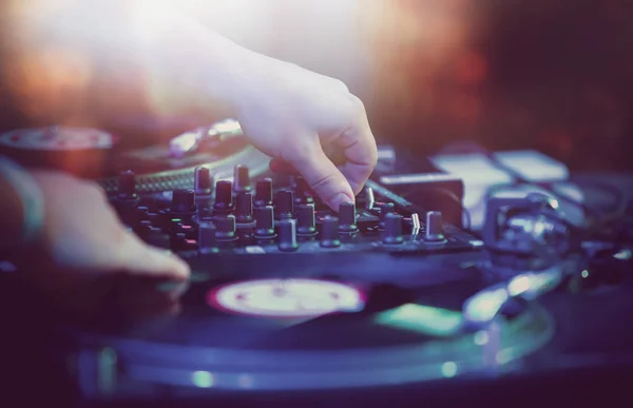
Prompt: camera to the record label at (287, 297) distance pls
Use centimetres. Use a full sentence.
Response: The camera is separated from the record label at (287, 297) by 85.3cm.

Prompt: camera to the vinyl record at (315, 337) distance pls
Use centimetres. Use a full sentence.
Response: The camera is separated from the vinyl record at (315, 337) by 76.5cm.

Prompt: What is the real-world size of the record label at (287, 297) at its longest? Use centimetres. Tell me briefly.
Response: Tip to tip, the record label at (287, 297) measures about 10.6cm.

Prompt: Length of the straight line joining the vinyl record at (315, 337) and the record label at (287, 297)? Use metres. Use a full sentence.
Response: Measured point to point, the vinyl record at (315, 337) and the record label at (287, 297) are 0.092m apart.

